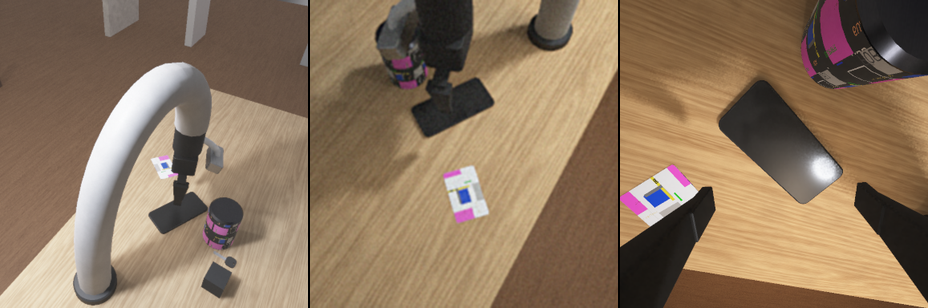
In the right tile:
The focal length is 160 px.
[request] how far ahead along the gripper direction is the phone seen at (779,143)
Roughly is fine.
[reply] 8 centimeters
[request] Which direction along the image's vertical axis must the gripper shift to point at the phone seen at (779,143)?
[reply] up
